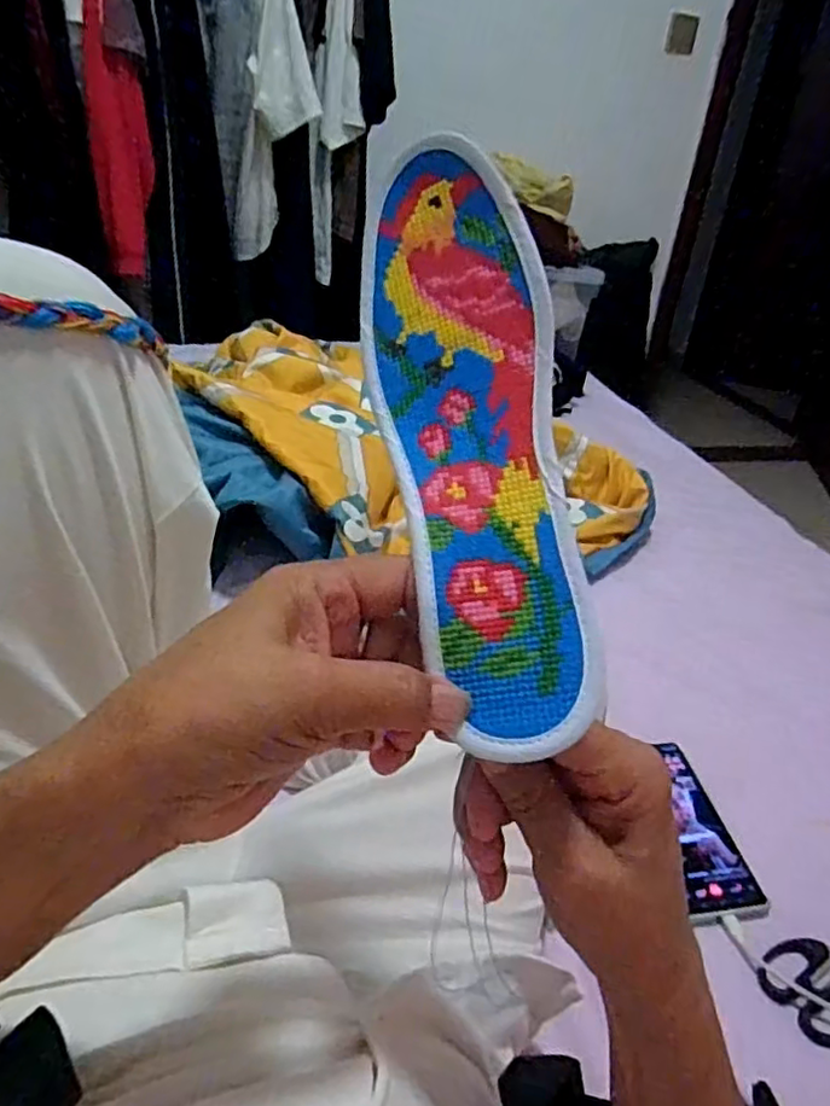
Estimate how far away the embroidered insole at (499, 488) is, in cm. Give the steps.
Edges: (432, 134), (523, 764)
Physical size: about 23.7 cm
Apparent size = sqrt((523 - 432)^2 + (764 - 134)^2) = 637 px
Focal length: about 710 px
Depth = focal length * physical size / apparent size = 710 * 23.7 / 637 = 26.4 cm
